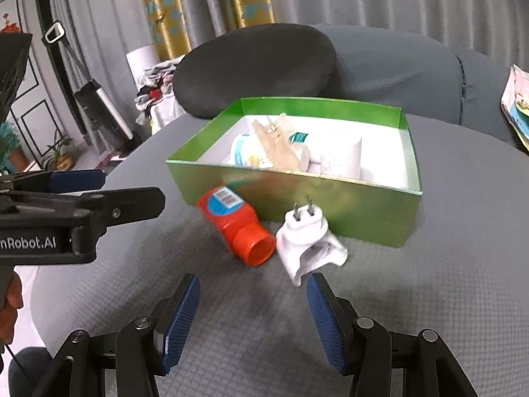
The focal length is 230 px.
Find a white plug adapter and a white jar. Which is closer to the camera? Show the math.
White plug adapter: at (308, 240), depth ≈ 16.6 cm
White jar: at (344, 158), depth ≈ 19.7 cm
Comparison: 16.6 < 19.7
Closer to the camera: white plug adapter
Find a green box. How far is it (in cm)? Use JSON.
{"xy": [263, 192], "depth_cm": 21.3}
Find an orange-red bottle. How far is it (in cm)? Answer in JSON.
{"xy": [237, 223], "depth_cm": 19.2}
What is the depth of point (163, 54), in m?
0.90
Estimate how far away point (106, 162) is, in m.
1.28
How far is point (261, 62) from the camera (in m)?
0.38
